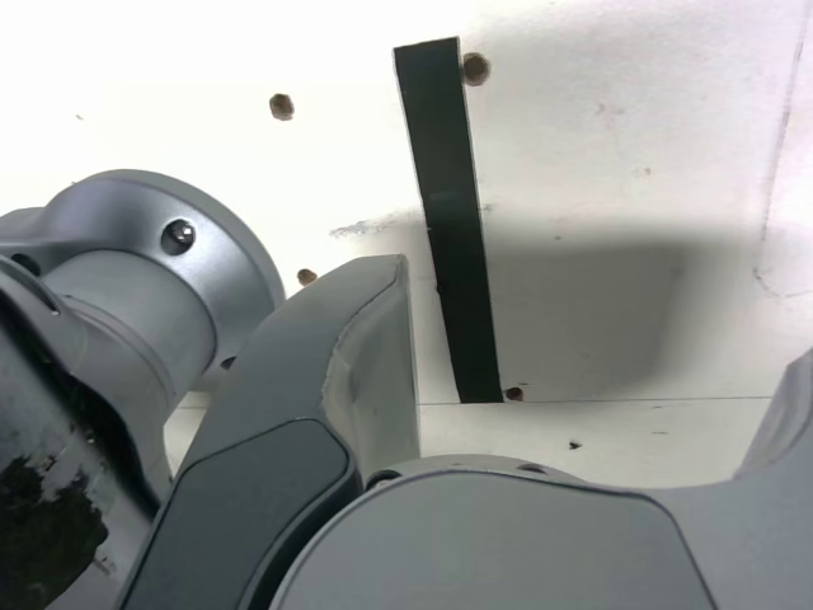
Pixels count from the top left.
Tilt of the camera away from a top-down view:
36 deg
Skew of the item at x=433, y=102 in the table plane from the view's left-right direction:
79 deg
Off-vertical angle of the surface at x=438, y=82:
90 deg
